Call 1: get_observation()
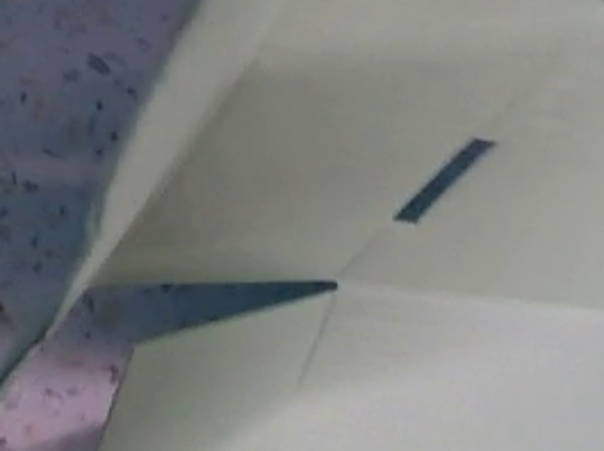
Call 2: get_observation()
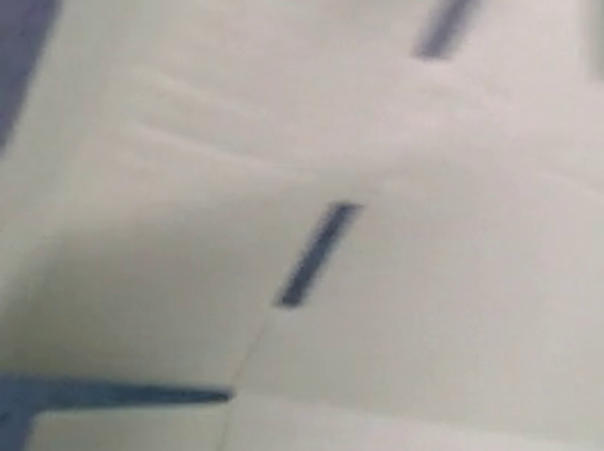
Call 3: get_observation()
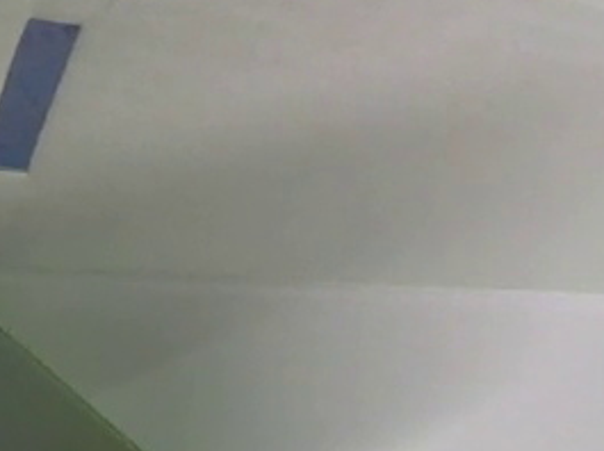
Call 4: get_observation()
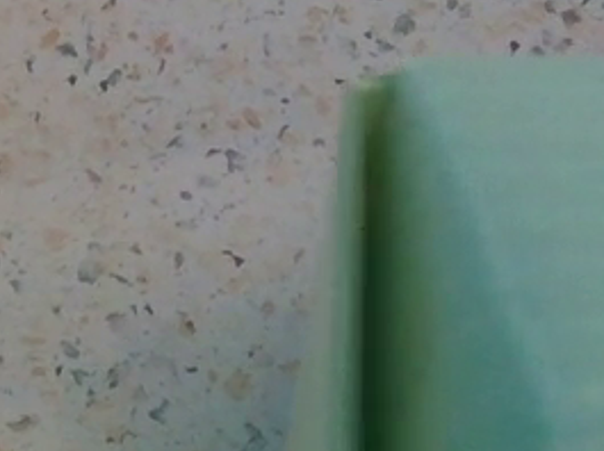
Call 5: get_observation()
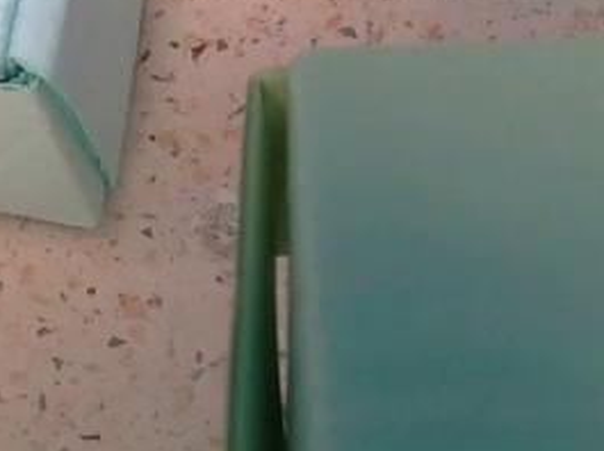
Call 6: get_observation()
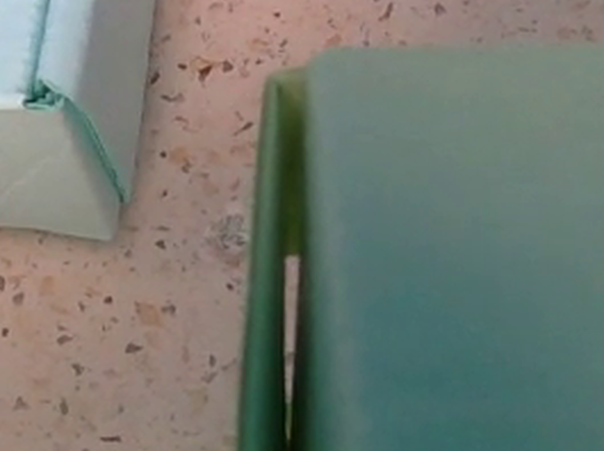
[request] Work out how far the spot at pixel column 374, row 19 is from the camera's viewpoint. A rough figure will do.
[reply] 0.16 m
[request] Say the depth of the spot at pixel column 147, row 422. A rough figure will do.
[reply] 0.14 m
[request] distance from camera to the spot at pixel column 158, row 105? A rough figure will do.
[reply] 0.16 m
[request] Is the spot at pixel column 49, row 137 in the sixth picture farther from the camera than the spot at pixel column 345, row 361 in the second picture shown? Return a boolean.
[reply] false
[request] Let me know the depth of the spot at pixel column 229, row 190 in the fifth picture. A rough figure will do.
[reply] 0.15 m
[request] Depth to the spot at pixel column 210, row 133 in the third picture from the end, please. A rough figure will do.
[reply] 0.14 m
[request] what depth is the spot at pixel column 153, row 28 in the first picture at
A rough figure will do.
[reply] 0.18 m
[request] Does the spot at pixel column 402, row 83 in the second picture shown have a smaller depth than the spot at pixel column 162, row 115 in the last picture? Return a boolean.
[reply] true
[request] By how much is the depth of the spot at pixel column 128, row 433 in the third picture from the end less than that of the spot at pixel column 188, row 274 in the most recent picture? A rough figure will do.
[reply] 0.02 m
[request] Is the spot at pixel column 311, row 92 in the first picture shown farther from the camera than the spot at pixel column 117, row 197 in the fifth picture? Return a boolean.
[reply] false
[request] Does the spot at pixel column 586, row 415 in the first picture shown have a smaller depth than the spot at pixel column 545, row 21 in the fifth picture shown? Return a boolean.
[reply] false
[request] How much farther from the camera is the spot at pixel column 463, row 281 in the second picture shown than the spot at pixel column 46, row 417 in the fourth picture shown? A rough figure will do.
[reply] 0.04 m
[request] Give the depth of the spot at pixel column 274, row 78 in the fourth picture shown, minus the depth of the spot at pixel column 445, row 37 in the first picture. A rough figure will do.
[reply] 0.04 m
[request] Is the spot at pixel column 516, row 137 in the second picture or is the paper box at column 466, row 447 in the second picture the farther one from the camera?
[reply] the paper box at column 466, row 447 in the second picture
